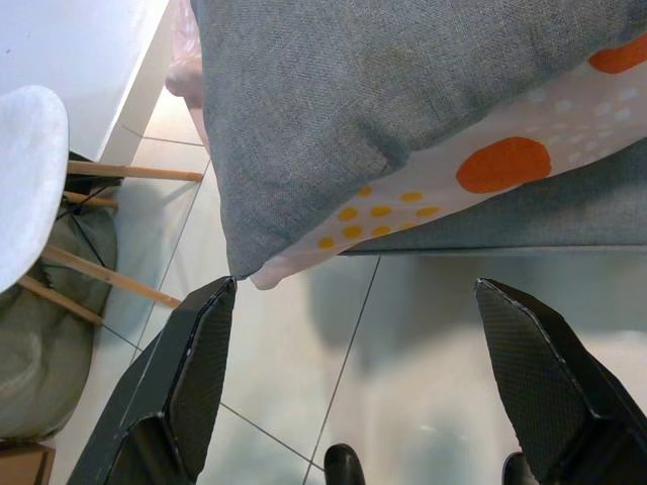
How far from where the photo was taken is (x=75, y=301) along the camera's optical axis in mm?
1159

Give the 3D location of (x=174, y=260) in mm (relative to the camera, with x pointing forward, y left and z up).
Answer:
(1125, 402, -72)

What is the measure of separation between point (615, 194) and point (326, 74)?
0.778ft

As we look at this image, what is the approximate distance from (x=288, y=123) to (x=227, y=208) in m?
0.059

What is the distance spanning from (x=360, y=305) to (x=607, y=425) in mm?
751

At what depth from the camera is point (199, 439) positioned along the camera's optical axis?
8.1 centimetres

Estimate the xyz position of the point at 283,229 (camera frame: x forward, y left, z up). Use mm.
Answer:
(205, 18, 2)

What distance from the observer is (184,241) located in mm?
1123

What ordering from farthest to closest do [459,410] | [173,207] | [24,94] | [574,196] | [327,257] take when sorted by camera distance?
[173,207], [24,94], [459,410], [327,257], [574,196]

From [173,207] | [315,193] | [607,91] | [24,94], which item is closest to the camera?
[315,193]

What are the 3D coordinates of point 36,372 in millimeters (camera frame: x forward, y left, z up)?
(1049, 730, -359)

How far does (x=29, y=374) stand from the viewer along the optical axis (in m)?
1.033

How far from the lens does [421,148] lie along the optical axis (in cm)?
18.4

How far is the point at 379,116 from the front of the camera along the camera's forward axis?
161 mm

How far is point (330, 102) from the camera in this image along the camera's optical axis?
0.159 metres

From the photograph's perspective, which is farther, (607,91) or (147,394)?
(607,91)

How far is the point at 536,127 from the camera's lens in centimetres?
24.9

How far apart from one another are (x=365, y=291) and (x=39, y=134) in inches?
27.40

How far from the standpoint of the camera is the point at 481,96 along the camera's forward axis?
0.540 ft

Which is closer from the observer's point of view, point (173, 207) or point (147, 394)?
point (147, 394)

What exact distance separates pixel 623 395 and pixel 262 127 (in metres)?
0.151

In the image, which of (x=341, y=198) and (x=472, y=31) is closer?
(x=472, y=31)

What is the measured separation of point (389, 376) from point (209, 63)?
668 mm
